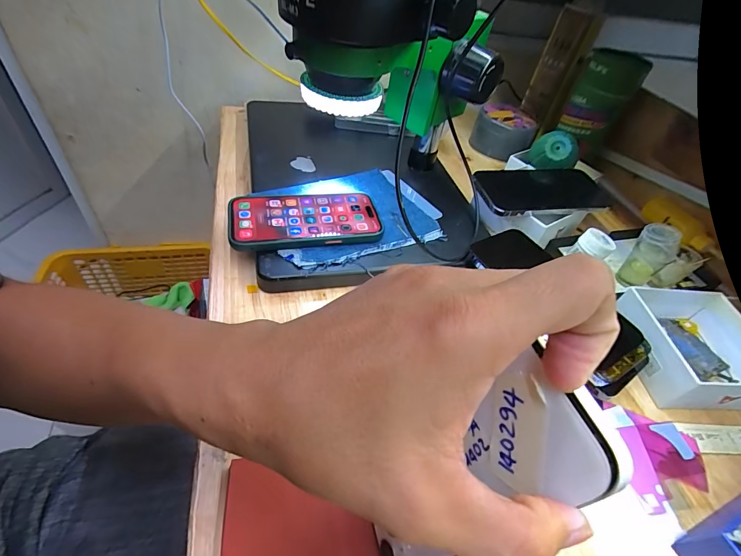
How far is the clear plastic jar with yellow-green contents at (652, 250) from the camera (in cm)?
39.5
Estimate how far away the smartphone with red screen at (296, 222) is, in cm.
36.5
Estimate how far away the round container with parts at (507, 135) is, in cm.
58.4
